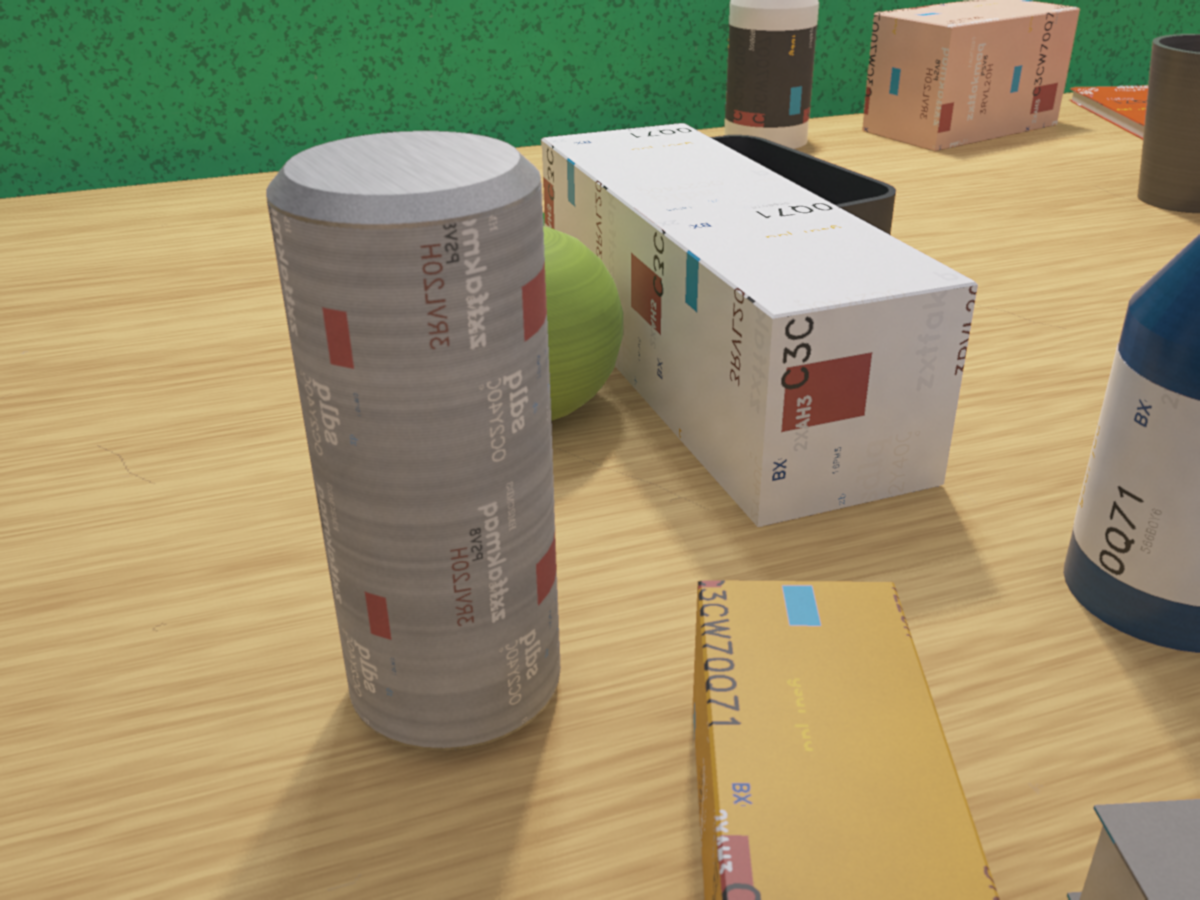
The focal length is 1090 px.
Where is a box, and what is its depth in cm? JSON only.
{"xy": [967, 71], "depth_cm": 70.0}
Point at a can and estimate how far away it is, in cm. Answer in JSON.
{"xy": [427, 424], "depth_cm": 21.1}
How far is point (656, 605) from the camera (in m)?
0.31
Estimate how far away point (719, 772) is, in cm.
20.0
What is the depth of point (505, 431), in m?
0.22
